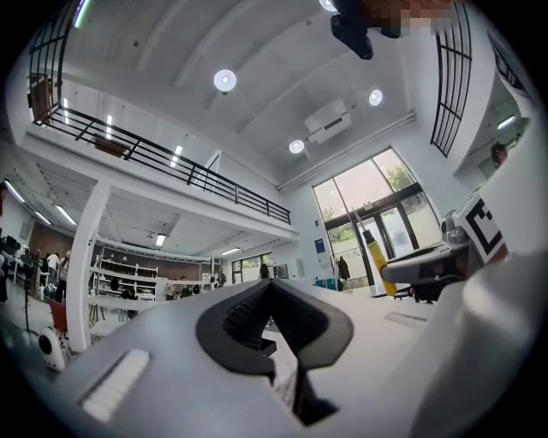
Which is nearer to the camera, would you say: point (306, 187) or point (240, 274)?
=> point (306, 187)
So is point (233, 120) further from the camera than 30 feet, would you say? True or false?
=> False.
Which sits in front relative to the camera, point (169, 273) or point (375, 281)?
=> point (375, 281)
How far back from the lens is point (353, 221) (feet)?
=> 13.6
